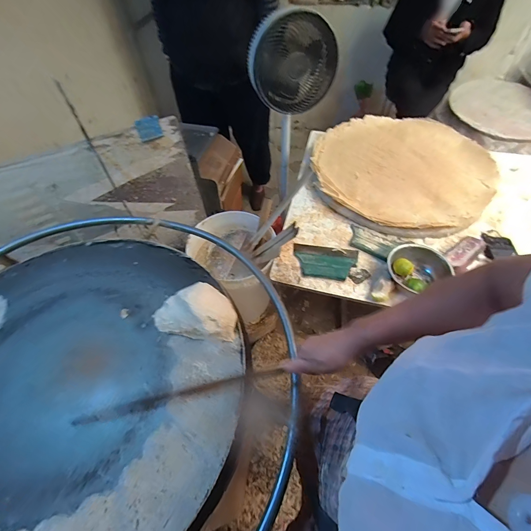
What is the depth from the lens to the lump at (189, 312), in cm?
55.9
